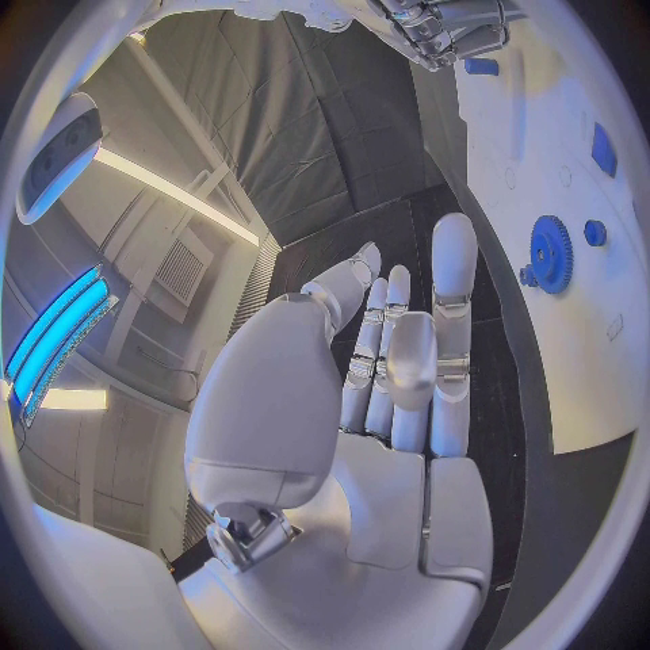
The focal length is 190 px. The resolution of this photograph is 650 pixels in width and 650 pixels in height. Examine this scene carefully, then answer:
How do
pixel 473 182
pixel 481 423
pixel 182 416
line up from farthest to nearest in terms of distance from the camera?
pixel 182 416 → pixel 481 423 → pixel 473 182

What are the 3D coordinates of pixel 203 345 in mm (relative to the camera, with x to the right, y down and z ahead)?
(-1116, 142, 1434)

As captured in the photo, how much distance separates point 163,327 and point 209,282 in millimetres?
585

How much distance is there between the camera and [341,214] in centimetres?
117.8

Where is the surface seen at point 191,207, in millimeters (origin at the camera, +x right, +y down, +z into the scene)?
(-1041, -724, 1072)

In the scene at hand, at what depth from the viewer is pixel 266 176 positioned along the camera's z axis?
1061 millimetres

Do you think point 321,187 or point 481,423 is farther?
point 321,187

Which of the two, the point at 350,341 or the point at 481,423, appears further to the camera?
the point at 350,341

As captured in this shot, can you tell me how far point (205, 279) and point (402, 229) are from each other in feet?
5.856

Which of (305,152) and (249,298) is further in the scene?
(249,298)

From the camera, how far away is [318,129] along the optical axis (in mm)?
813

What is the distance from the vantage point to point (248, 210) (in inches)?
85.35

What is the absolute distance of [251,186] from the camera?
1118mm

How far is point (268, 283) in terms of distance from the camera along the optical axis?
1301 mm

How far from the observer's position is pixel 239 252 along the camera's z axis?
197.7cm

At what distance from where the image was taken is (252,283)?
145.0 centimetres

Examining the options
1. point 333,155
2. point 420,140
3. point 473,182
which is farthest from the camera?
point 333,155

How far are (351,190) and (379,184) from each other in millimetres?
181

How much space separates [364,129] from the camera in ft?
2.538

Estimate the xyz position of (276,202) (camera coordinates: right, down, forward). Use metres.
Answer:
(-0.370, -0.718, 1.192)

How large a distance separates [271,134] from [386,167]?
707mm

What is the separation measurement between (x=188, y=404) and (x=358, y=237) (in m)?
1.632

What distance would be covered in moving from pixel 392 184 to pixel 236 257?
1755mm
